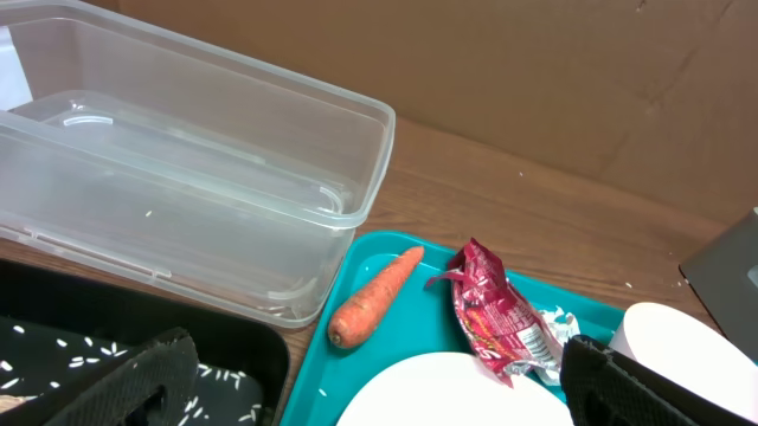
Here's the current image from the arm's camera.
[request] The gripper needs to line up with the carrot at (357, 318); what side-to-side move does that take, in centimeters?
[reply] left 1.4 centimeters
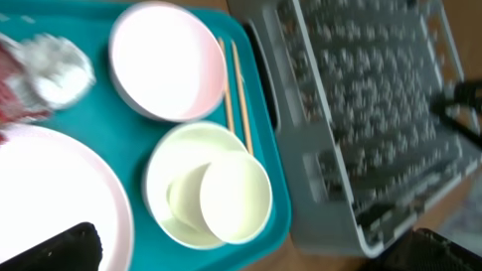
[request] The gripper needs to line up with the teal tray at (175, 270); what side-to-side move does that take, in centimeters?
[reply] left 7.9 centimeters
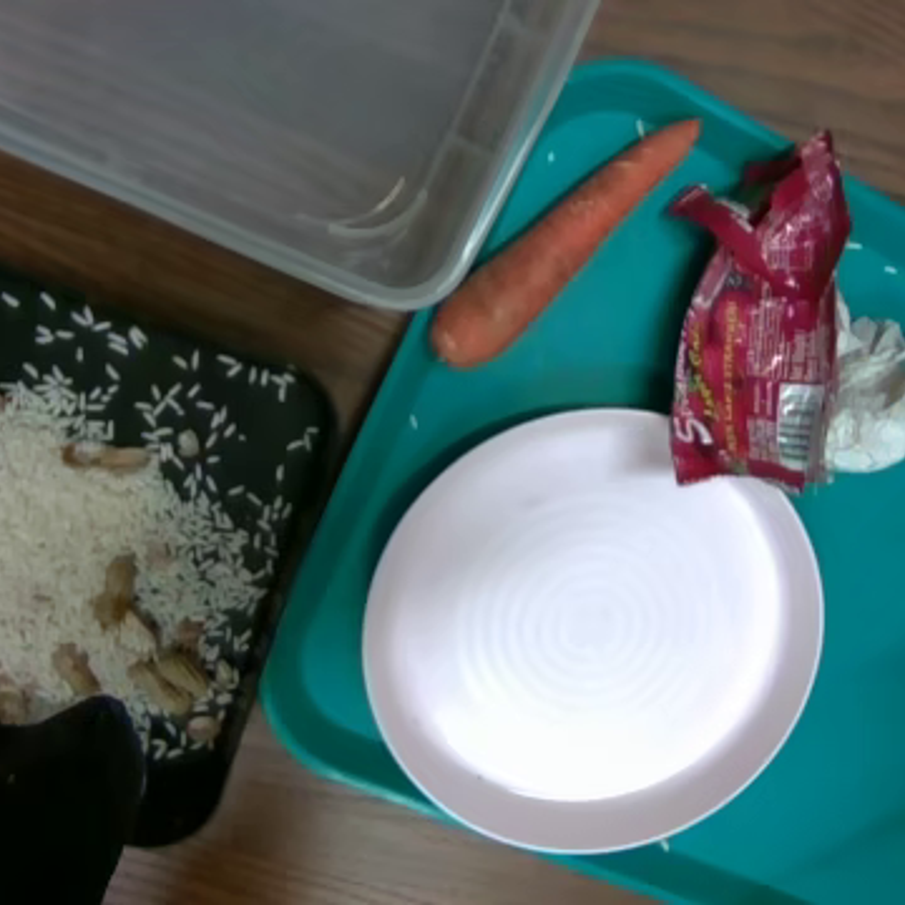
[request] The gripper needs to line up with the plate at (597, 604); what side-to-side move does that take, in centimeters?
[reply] right 2.8 centimeters
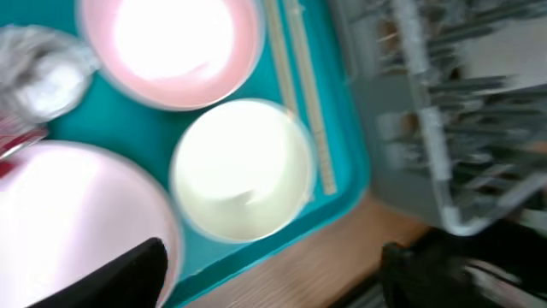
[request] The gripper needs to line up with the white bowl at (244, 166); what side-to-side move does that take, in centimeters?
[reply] left 2.7 centimeters
